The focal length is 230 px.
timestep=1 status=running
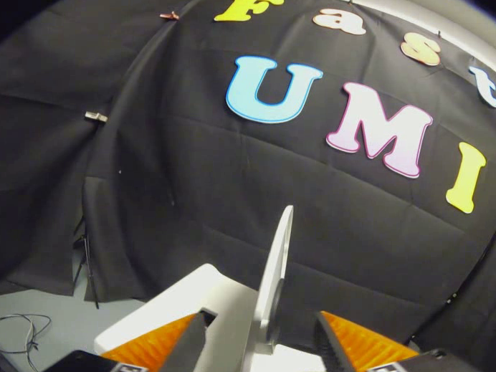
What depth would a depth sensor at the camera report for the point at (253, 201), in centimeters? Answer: About 76.2 cm
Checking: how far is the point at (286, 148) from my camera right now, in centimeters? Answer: About 74.4 cm
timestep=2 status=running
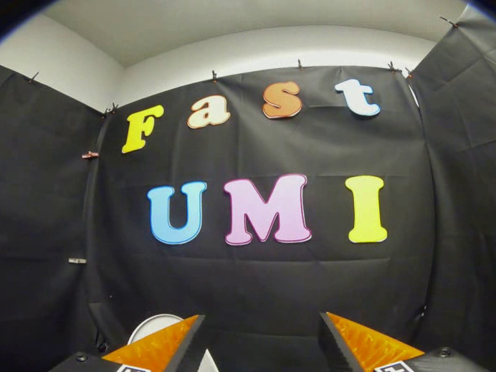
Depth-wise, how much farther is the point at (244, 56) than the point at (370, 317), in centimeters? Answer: About 71.3 cm
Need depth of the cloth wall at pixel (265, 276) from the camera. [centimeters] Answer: About 82.9 cm
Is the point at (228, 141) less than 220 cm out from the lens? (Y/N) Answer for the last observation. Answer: Y
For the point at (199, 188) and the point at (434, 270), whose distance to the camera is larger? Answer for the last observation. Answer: The point at (199, 188)
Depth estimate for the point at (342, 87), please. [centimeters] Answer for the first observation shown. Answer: About 72.3 cm
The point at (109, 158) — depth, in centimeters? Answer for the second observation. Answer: About 132.6 cm
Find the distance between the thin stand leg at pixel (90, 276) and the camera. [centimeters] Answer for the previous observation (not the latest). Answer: About 85.4 cm
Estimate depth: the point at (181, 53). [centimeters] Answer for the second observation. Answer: About 166.4 cm
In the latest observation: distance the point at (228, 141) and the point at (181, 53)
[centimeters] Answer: About 133.2 cm
